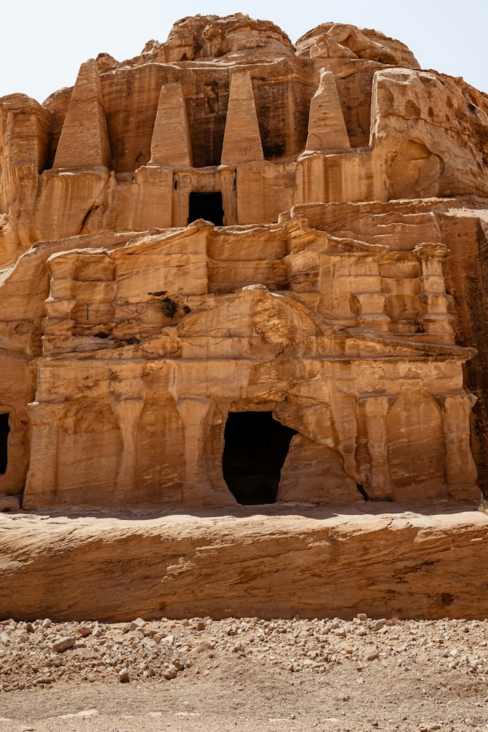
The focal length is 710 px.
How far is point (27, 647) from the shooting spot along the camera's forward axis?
10.3 meters

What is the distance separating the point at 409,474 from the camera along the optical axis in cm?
1435

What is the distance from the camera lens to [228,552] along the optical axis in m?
11.3

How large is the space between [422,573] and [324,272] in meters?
7.16

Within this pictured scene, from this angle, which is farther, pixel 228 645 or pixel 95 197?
pixel 95 197

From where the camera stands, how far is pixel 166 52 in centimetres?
2911

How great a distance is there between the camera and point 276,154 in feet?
78.3

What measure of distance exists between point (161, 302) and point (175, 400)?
236 cm

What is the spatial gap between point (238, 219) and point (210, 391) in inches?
336

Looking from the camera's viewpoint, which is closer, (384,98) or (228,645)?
(228,645)

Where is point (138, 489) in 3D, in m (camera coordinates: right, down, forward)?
(-2.11, 2.47, 14.57)

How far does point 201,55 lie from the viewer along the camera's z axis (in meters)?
28.7

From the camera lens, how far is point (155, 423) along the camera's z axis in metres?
15.0

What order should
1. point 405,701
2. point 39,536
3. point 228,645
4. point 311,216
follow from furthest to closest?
1. point 311,216
2. point 39,536
3. point 228,645
4. point 405,701

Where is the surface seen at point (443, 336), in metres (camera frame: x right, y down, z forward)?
(4.33, -0.65, 15.15)

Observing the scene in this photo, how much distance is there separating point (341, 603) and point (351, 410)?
15.2 feet

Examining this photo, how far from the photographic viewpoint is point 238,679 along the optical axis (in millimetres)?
9095

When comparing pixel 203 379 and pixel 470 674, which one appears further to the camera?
pixel 203 379

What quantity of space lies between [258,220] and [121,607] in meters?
13.4

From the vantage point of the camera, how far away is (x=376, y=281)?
15.5 m

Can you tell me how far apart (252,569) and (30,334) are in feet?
27.7

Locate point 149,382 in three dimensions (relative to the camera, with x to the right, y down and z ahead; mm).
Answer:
(-2003, 327, 15081)

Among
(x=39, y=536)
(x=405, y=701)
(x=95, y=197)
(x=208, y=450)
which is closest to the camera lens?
(x=405, y=701)
